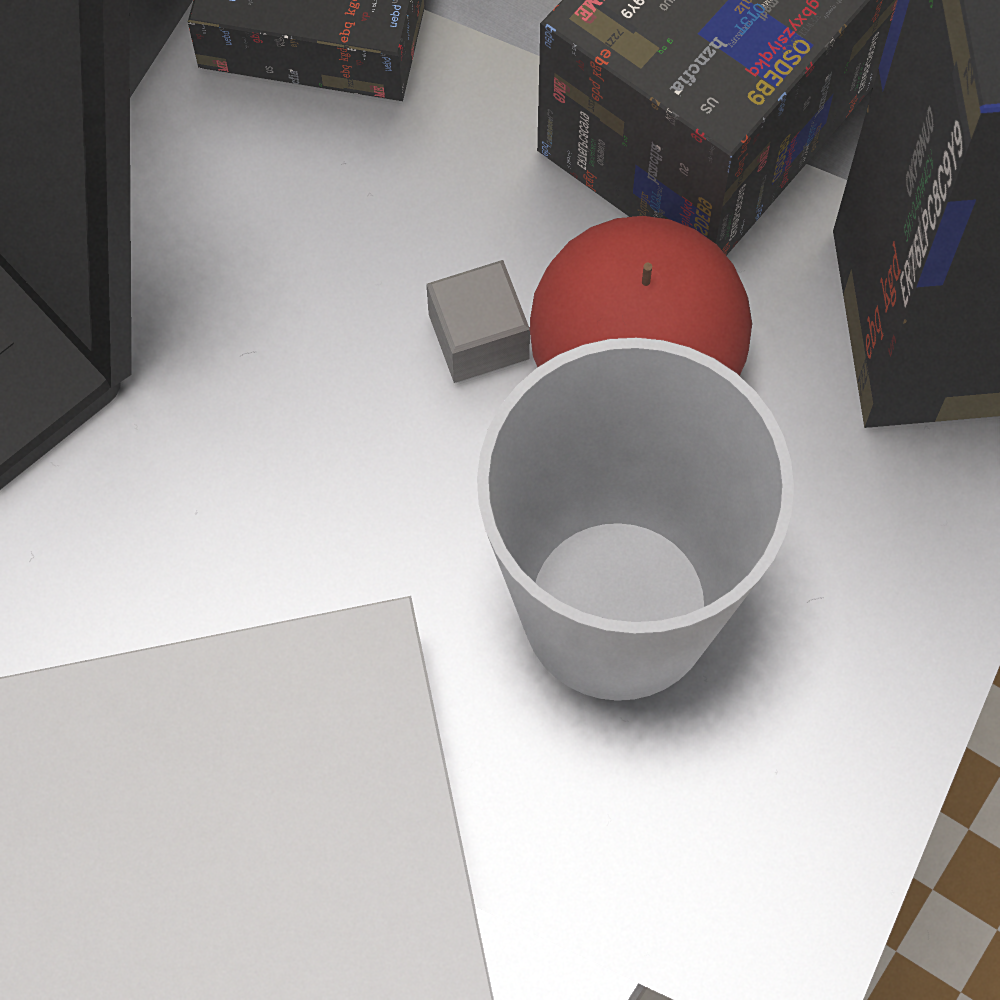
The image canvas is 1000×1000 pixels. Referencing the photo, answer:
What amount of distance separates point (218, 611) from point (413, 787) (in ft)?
0.325

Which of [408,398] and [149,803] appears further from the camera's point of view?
[408,398]

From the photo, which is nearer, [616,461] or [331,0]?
[616,461]

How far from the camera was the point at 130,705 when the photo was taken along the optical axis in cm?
66.0

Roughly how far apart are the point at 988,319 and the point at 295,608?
22.2 centimetres

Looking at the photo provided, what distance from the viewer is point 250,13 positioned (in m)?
0.755

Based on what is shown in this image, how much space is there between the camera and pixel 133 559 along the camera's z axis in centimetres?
72.0

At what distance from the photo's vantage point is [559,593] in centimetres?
71.2

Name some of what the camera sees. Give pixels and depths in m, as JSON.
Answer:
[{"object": "cup", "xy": [632, 509], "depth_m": 0.711}]

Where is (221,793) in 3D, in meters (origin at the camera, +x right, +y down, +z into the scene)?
(-0.077, 0.081, 0.651)

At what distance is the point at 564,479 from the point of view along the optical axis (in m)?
0.684

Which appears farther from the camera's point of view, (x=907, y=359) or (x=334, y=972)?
(x=907, y=359)

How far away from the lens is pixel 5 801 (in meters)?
0.651

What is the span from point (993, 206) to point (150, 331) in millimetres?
280

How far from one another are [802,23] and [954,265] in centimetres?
10.7

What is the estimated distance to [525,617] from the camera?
0.653 meters

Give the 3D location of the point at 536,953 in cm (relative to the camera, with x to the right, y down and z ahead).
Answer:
(1.0, 13.0, 67.8)

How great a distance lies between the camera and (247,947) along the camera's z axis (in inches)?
25.05
